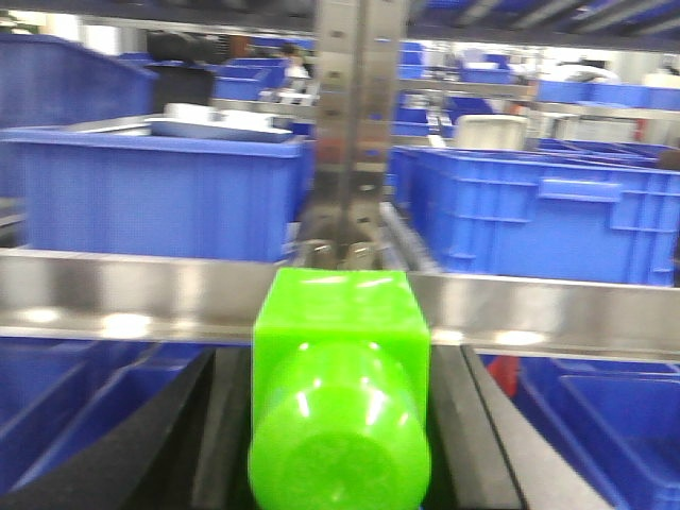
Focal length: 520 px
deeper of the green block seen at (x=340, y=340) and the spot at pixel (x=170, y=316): spot at pixel (x=170, y=316)
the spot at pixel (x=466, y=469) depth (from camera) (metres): 0.076
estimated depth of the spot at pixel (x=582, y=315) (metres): 0.665
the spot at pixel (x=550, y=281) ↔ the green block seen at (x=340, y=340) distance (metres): 0.632
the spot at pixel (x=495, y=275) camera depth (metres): 0.657
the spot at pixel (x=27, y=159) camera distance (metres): 0.633
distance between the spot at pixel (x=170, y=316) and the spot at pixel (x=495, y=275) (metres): 0.403
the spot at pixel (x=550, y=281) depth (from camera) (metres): 0.659
